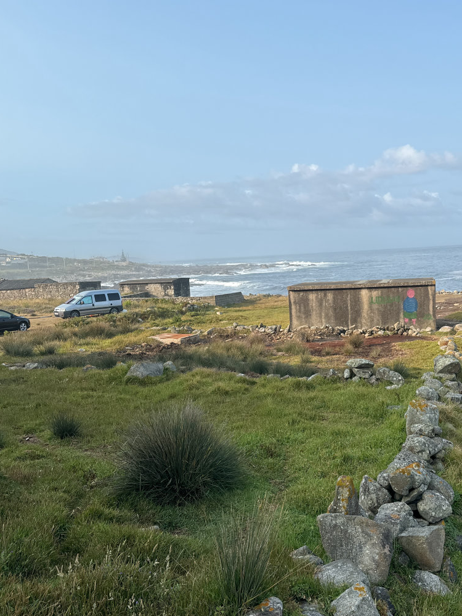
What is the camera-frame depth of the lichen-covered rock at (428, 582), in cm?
399.0
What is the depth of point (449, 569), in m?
4.266
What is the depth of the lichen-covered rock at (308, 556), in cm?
405.9
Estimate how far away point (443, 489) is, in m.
5.367
